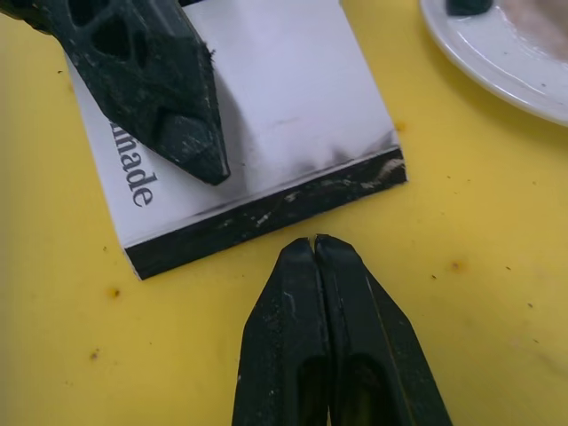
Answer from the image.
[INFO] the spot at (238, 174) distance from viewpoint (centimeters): 9.8
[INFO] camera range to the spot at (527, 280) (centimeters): 9.2
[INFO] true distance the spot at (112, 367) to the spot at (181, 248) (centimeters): 3.6
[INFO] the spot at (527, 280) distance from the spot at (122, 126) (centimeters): 11.2
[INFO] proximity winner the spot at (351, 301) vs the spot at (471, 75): spot at (351, 301)
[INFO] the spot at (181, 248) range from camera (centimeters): 9.8
